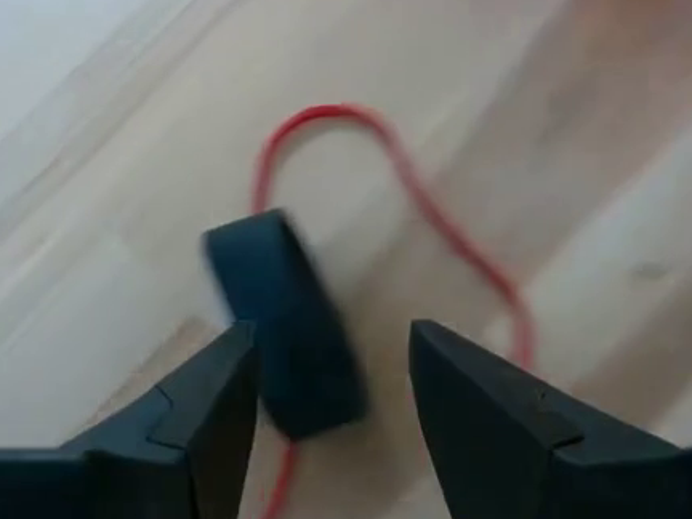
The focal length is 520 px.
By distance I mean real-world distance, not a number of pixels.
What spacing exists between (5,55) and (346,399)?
5.39 inches

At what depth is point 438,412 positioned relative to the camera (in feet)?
0.304

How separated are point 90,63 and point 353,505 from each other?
0.455 ft

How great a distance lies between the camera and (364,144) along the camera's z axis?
138mm

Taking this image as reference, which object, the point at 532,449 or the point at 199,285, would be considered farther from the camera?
the point at 199,285

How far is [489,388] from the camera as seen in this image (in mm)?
76

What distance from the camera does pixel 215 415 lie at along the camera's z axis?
66mm

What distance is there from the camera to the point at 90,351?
0.131 meters

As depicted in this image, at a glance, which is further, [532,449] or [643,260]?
[643,260]

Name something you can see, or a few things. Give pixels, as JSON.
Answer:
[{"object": "black band", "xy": [289, 322]}]

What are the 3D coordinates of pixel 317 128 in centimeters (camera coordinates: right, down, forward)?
(-0.8, -3.5, 13.9)

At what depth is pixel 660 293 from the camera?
0.135 metres

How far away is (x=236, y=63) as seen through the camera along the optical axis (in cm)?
14.1

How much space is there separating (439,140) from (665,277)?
2.55 inches

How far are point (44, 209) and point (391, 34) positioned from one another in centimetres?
10.7

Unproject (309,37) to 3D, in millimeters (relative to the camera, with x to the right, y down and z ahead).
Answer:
(-10, -61, 142)

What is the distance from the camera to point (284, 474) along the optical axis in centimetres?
12.8
